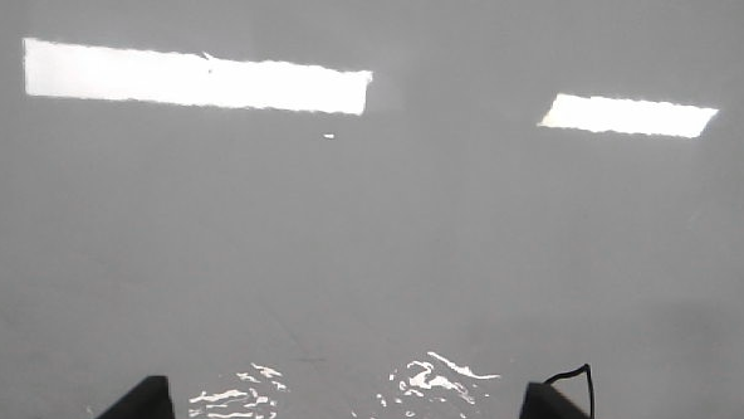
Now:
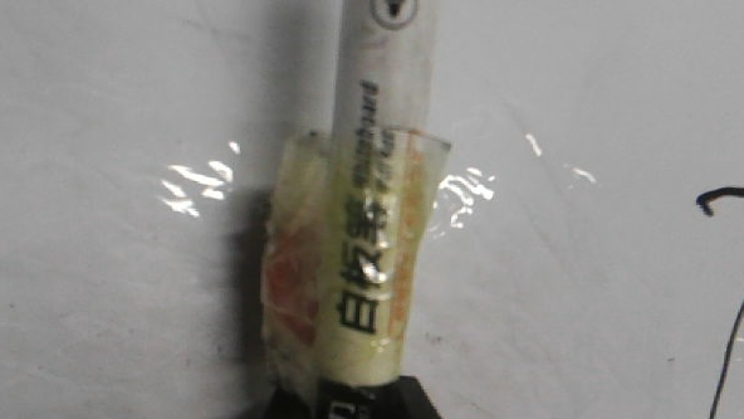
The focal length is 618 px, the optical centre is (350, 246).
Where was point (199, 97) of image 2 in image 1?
[307, 390]
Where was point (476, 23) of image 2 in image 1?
[413, 327]
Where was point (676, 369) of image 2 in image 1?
out of view
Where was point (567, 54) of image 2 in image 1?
[457, 329]
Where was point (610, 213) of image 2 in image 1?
[500, 398]
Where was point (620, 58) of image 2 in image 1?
[482, 324]
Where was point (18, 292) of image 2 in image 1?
out of view
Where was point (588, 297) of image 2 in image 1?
out of view
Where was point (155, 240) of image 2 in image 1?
out of view
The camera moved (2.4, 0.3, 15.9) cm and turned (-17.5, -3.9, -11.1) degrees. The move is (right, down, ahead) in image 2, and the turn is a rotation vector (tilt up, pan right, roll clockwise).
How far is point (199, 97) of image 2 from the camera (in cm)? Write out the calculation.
Match in image 1: (307, 390)
Lens distortion: small
Without the rotation = (307, 390) rotated by (17.5, 3.9, 11.1) degrees = (342, 193)
Parallax in x = 342 - 199 = 143 px
Pixels from centre = 342 - 350 = -8 px
Depth = (focal length * move right - pixels from centre * move ahead) / parallax = (618 * 2.4 - (-8) * 15.9) / 143 = (1483.2 - (-127.2)) / 143 = 1610.4 / 143 = 11.3 cm
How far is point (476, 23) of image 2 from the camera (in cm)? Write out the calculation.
Match in image 1: (413, 327)
Lens distortion: small
Without the rotation = (413, 327) rotated by (17.5, 3.9, 11.1) degrees = (458, 153)
Parallax in y = 153 - 23 = 130 px
Pixels from centre = 153 - 246 = -93 px
Depth = (focal length * move down - pixels from centre * move ahead) / parallax = (618 * 0.3 - (-93) * 15.9) / 130 = (185.4 - (-1478.7)) / 130 = 1664.1 / 130 = 12.8 cm
